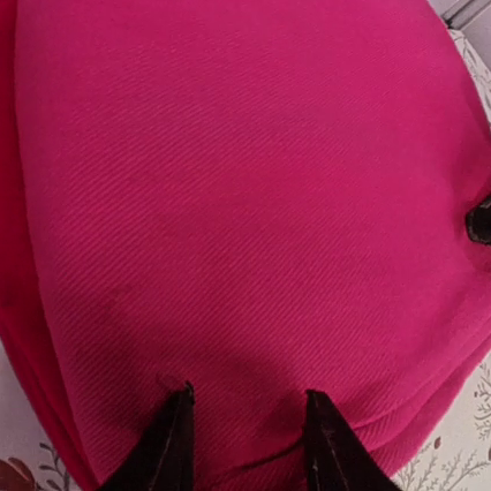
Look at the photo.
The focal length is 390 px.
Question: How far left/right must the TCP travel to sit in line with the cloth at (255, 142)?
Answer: Right: 0.2 centimeters

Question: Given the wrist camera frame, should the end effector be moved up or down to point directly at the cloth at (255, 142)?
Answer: Up

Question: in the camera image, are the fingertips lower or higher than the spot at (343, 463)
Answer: Higher

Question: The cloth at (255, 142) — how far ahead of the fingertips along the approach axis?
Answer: Approx. 5.4 centimeters

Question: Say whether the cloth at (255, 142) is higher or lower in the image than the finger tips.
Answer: Higher

